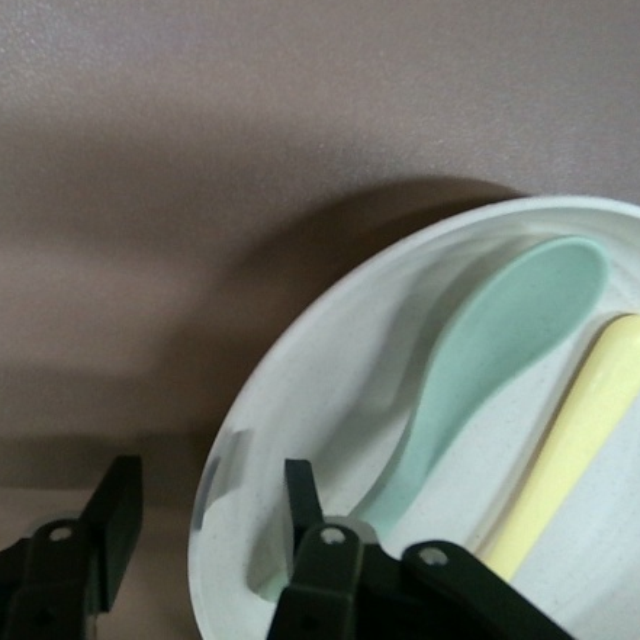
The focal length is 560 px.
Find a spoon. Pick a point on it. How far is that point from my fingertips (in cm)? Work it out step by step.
Where the fingertips would meet: at (211, 510), depth ≈ 16.4 cm
Spoon: at (624, 356), depth ≈ 18.6 cm
Forward = object depth - fingertip depth = 18.6 - 16.4 = 2.2 cm
Right of the fingertips ≈ 13.7 cm
Down from the fingertips ≈ -4.3 cm
Straight-line distance = sqrt(forward^2 + right^2 + down^2) = sqrt(2.2^2 + 13.7^2 + (-4.3)^2) = 14.5 cm
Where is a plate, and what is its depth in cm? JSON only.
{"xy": [617, 560], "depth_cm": 21.7}
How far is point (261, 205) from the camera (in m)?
0.155
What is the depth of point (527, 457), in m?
0.202
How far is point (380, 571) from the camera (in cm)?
11.3
